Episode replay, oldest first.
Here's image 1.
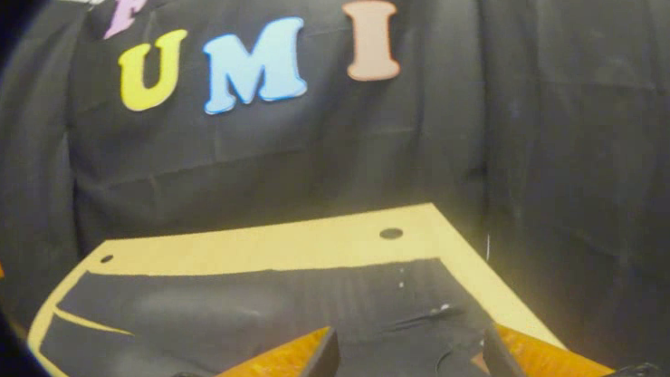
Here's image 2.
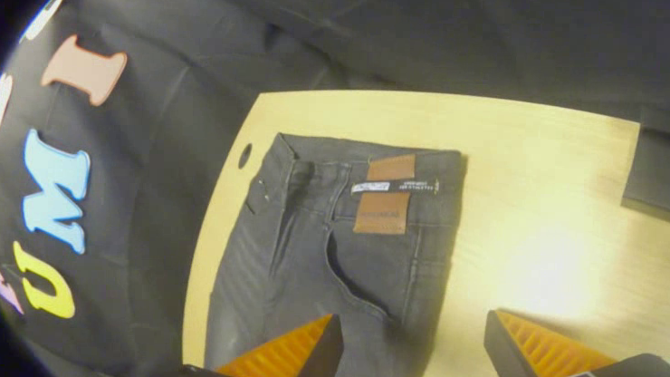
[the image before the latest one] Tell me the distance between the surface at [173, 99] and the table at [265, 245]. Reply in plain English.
Best guess: 705 mm.
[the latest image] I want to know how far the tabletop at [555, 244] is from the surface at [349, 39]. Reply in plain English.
Somewhere around 678 mm.
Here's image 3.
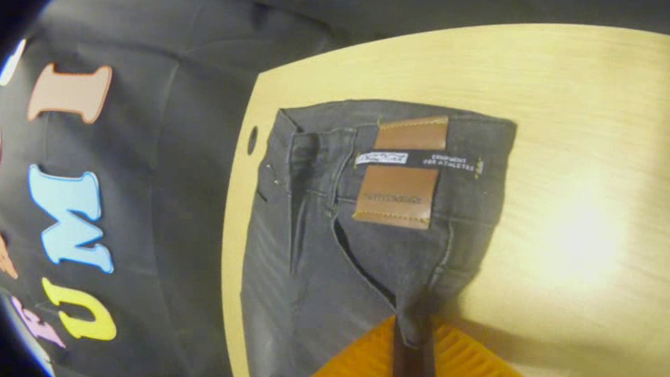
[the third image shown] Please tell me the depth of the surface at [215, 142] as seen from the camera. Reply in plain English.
I'd estimate 806 mm.
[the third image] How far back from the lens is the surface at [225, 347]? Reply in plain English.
The camera is 1041 mm from the surface at [225, 347].
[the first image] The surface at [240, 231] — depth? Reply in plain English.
Depth: 872 mm.
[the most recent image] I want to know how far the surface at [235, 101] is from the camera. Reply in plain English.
791 mm, roughly.
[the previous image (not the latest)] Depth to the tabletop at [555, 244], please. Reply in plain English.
That's 117 mm.
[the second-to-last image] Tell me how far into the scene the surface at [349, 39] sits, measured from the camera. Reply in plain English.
About 632 mm from the camera.
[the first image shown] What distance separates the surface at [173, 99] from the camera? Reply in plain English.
Looks like 927 mm.
